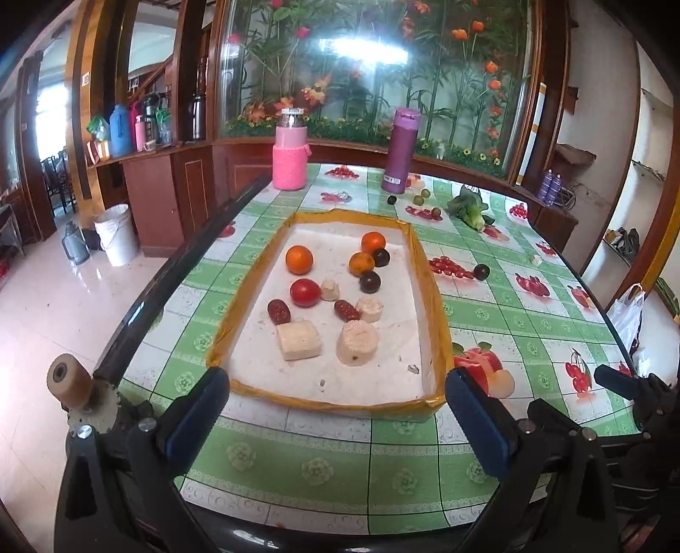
The picture puts the spot at (239, 251) at a depth of 0.349 metres.
The extra depth of the spot at (294, 168) over the spot at (390, 454) is 0.337 metres.
Between the spot at (378, 96) and the spot at (209, 184), the one closer to the camera is the spot at (378, 96).
The depth of the spot at (323, 265) is 0.342 metres.
The spot at (246, 355) appears at a camera distance of 0.223 metres.
The distance from the spot at (294, 168) to the spot at (323, 265) is 0.291 metres.
